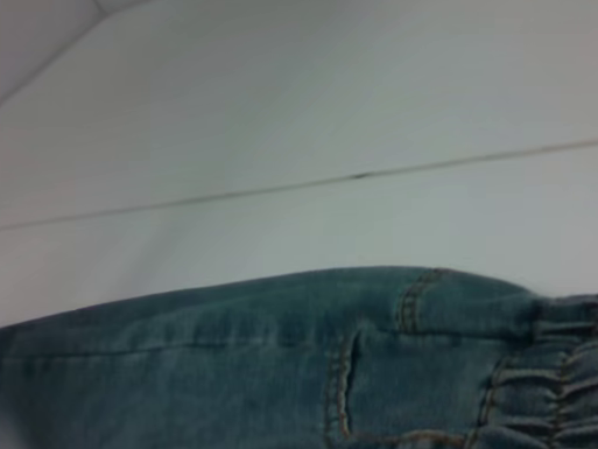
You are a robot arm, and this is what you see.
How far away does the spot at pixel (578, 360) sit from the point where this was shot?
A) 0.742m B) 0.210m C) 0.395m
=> B) 0.210m
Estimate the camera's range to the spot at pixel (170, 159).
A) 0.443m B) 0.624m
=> B) 0.624m
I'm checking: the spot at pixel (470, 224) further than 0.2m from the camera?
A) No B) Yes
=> B) Yes
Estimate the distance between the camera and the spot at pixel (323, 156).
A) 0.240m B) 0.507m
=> B) 0.507m
